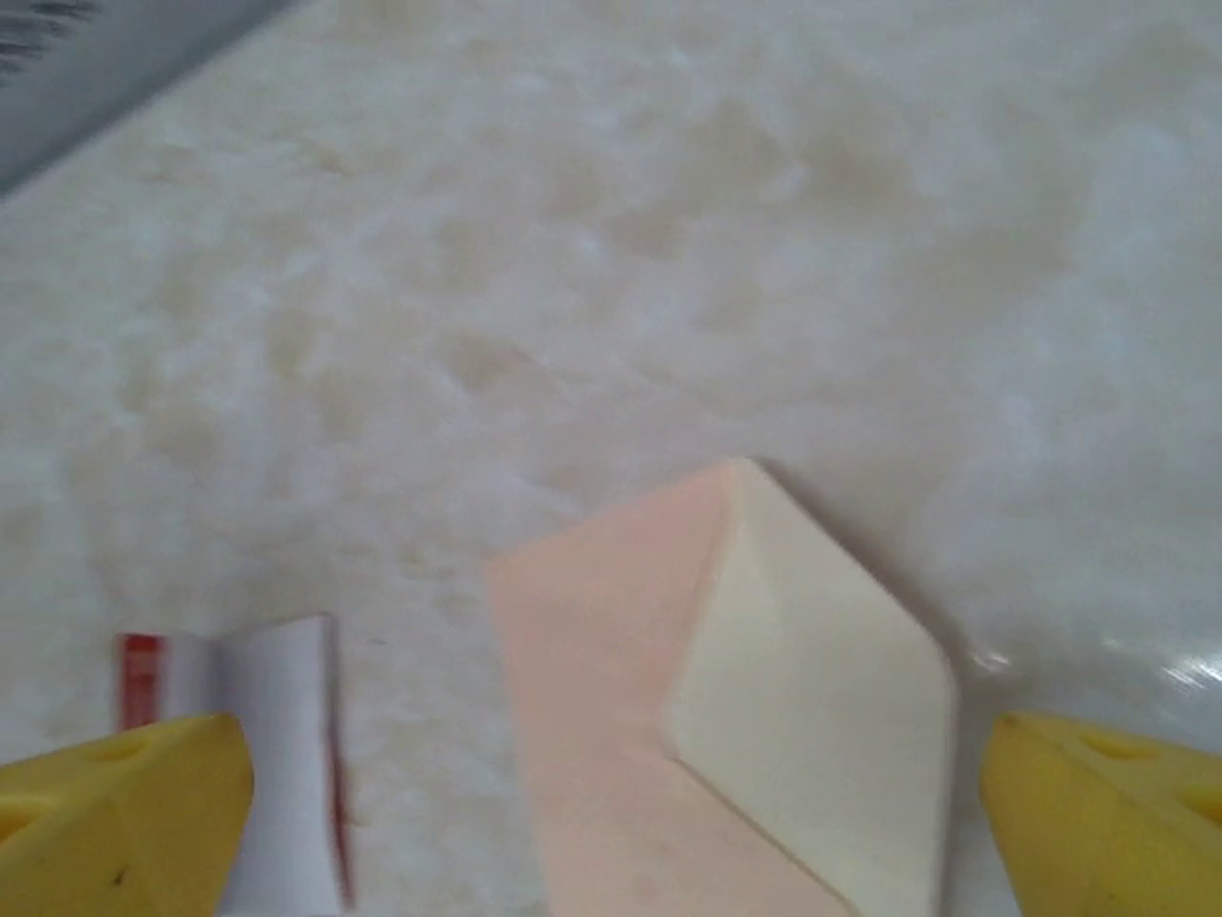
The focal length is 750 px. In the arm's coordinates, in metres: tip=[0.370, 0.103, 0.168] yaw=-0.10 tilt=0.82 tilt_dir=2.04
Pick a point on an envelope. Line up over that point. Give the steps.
Envelope: pixel (701, 768)
Where the gripper would land: (871, 678)
Gap right in the image ≈ -0.056 m
Gap up in the image ≈ -0.030 m
Image right, in the arm's axes = (cos(yaw), sin(yaw)) = (cos(-0.10), sin(-0.10)) = (0.995, -0.100)
Image up, in the arm's axes = (-sin(yaw), cos(yaw)) = (0.100, 0.995)
Move = gap right × image right + gap up × image up = -0.056 × (0.995, -0.100) + (-0.030) × (0.100, 0.995) = (-0.059, -0.024) m
Target = tip + move = (0.370, 0.103) + (-0.059, -0.024) = (0.311, 0.079) m
Distance to move = √((-0.059)² + (-0.024)²) = 0.064 m
Lined up before the move (within 0.02 m)? 0.064 ≥ 0.02, so no
